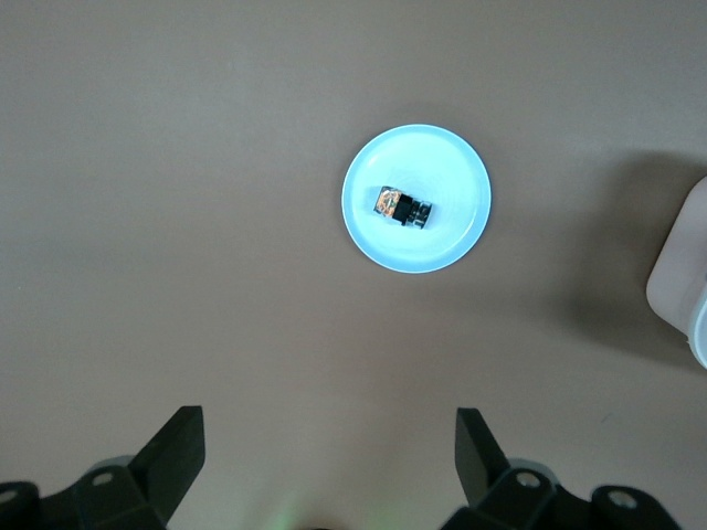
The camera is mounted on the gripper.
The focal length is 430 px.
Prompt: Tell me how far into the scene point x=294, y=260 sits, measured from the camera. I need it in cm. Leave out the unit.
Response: 59.0

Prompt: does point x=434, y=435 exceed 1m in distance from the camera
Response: No

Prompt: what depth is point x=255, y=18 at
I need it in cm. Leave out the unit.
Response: 52.2

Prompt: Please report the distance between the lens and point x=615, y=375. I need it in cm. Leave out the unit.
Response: 58.8

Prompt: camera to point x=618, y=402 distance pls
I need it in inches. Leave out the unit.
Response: 23.5

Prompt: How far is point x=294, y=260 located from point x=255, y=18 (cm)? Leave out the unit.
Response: 30.6

